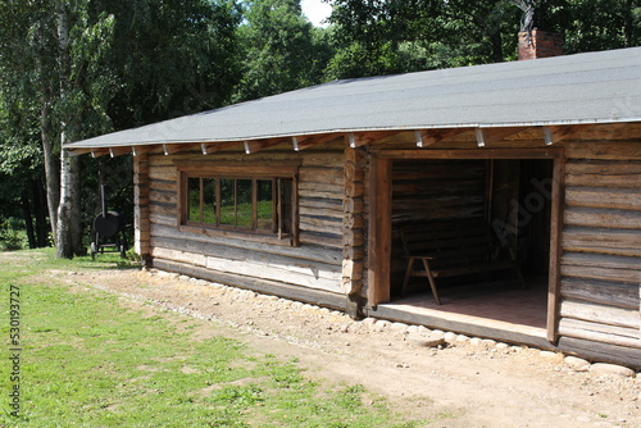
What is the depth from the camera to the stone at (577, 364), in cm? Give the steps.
Opposite edges: (563, 359), (589, 368)
Real size parallel to the image plane ~ 27.1 cm
Size in the image = sqrt((589 - 563)**2 + (368 - 359)**2) = 28 px
Focal length ~ 680 px
Depth = focal length * real size / size in the image = 680 * 27.1 / 28 = 658.1 cm
